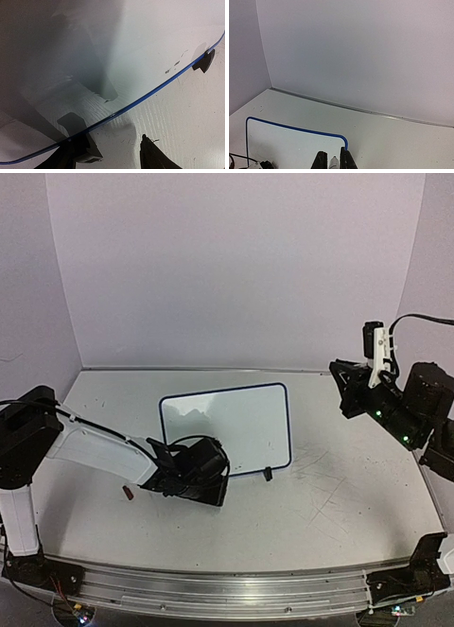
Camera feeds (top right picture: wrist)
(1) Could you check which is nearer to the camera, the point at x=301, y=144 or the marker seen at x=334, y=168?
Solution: The marker seen at x=334, y=168.
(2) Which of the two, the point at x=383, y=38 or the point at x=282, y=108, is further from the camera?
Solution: The point at x=282, y=108.
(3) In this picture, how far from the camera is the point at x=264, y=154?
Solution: 0.337 meters.
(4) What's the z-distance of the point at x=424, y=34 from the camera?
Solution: 0.463 meters.
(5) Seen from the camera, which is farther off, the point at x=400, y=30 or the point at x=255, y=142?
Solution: The point at x=400, y=30.
